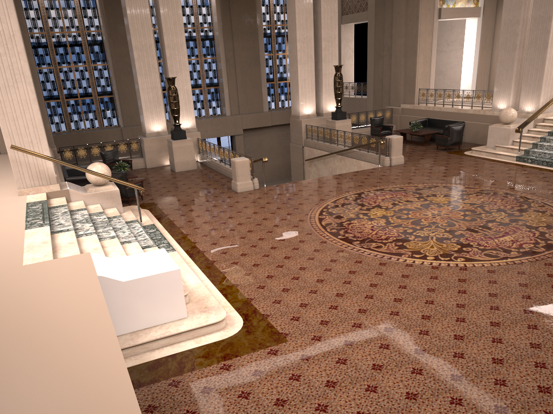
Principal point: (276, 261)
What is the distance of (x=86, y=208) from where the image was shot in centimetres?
943

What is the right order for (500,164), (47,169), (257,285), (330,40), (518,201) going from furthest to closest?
(330,40) > (500,164) > (518,201) > (47,169) > (257,285)

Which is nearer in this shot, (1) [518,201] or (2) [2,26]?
(2) [2,26]

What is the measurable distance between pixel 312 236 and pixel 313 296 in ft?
7.98

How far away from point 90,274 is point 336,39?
1551 centimetres

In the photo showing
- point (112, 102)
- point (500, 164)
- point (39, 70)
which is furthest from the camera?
point (112, 102)

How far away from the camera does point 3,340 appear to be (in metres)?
4.08

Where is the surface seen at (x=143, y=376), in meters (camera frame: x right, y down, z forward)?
(-1.43, 1.24, 5.11)

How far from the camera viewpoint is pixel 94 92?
21302mm

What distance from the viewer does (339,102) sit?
17.0m

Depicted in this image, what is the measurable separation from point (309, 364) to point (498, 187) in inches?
325

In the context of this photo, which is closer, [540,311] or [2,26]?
[540,311]

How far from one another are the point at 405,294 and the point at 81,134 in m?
18.7

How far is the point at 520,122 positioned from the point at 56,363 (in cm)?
1505

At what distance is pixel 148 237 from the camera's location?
8393 millimetres

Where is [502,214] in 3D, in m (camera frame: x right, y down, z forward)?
(4.45, -0.93, 9.37)

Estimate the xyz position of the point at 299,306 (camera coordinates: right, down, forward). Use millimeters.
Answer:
(313, 607, 6338)

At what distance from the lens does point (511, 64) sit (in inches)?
582

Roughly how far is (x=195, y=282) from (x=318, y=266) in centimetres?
196

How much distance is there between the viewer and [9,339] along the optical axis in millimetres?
4089

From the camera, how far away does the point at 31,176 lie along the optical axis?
903 cm

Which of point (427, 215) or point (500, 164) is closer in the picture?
point (427, 215)

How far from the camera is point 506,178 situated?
11898 millimetres
